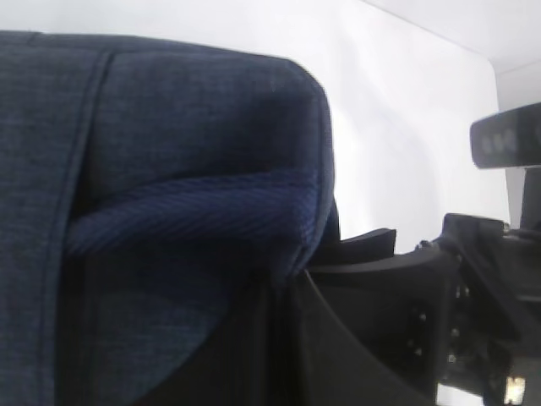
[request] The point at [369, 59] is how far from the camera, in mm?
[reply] 523 mm
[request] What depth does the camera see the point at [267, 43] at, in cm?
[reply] 42.6 cm
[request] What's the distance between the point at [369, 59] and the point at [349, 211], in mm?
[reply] 199 mm
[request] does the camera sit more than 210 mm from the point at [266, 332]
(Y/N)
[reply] N
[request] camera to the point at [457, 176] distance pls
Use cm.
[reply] 61.2 cm
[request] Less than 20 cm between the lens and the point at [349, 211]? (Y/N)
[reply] N
